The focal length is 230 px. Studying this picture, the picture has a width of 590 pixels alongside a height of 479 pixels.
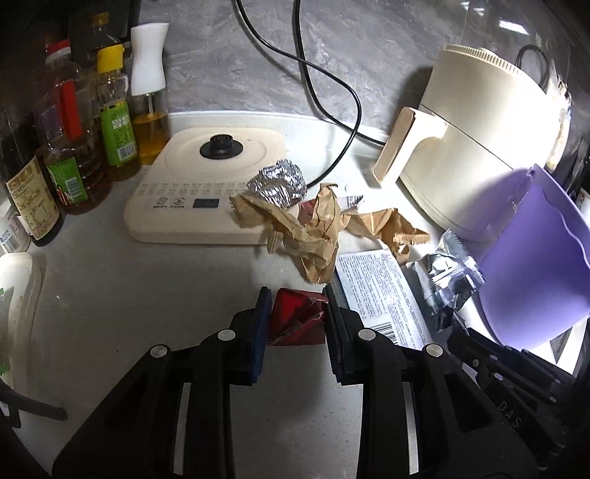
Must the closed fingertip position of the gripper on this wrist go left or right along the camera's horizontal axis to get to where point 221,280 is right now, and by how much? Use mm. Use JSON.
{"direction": "left", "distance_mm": 59}

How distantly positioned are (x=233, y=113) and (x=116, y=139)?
0.187 metres

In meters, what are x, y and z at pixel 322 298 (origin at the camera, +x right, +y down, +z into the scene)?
(0.015, 0.032, 0.114)

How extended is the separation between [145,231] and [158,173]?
0.282 ft

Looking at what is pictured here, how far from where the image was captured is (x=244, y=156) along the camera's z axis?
0.859 ft

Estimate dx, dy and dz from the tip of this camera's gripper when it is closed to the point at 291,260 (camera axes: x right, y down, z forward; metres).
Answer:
(-0.002, -0.014, 0.071)

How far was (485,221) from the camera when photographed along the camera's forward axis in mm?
226

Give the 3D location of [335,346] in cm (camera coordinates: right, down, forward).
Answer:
(1.6, 4.2, 7.9)

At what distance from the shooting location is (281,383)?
12.9 cm

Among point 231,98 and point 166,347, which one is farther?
point 231,98

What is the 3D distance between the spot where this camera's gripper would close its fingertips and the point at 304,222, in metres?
0.058

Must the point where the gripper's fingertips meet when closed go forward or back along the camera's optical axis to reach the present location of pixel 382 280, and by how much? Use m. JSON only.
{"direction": "forward", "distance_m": 0.043}

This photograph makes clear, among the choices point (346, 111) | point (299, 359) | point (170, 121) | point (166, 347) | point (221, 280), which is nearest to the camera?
point (166, 347)

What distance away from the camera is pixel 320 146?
14.47 inches

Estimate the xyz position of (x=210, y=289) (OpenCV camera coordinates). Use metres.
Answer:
(-0.066, 0.041, 0.168)

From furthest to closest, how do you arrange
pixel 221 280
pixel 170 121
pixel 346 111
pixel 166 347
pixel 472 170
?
pixel 346 111
pixel 170 121
pixel 472 170
pixel 221 280
pixel 166 347

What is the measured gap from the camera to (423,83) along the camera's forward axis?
293 mm

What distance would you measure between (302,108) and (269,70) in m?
0.086

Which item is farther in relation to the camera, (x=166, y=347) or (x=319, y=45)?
(x=319, y=45)

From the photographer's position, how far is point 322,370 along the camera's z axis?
0.139 meters

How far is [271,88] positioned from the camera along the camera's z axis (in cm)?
29.6

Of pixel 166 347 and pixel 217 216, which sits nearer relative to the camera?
pixel 166 347

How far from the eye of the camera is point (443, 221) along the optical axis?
257 millimetres

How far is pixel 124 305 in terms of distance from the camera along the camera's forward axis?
5.49 inches

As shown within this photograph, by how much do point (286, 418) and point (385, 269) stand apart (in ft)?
0.461

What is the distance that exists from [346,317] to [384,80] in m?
0.384

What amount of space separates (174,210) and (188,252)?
0.130 ft
